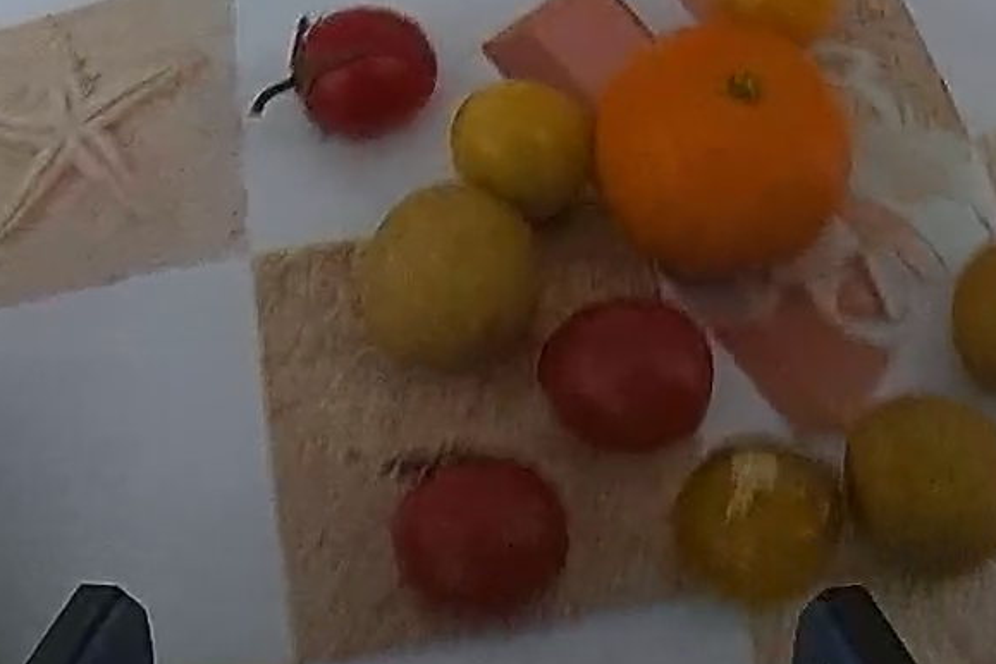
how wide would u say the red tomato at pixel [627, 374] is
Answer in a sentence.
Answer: The true width of the red tomato at pixel [627, 374] is 2.4 cm.
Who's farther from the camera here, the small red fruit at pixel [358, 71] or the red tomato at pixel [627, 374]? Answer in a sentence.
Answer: Depth comparison of the small red fruit at pixel [358, 71] and the red tomato at pixel [627, 374]: the farther is the small red fruit.
